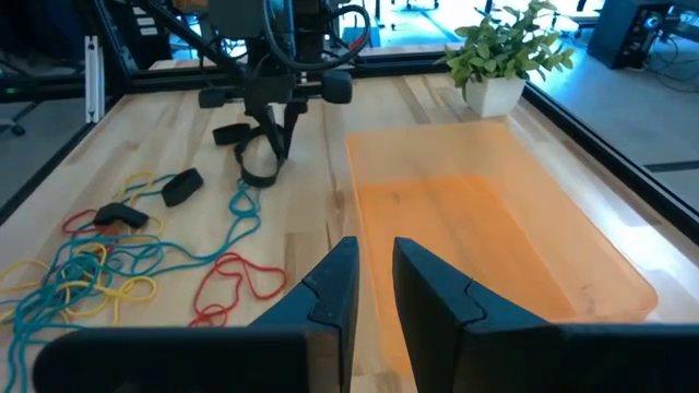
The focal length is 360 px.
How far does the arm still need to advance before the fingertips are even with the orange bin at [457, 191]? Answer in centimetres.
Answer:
30.1 cm
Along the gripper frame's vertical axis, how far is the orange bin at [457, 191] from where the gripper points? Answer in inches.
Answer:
3.5 in down
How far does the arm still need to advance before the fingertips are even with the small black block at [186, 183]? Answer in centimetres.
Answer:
30.1 cm
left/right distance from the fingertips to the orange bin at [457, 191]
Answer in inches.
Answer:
4.6 in right
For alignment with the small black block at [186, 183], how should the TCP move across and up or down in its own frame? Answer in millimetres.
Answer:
202 mm left, 81 mm down
